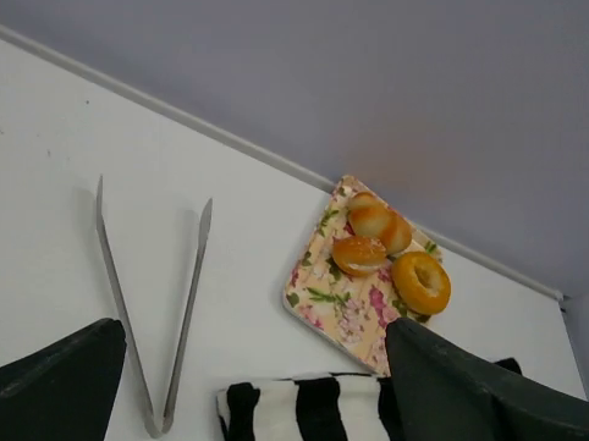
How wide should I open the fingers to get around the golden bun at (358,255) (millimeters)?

52mm

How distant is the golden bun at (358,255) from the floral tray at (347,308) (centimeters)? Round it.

About 7cm.

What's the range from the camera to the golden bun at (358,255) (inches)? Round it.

The golden bun at (358,255) sits about 25in away.

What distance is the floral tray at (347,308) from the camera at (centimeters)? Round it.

It's 62cm away.

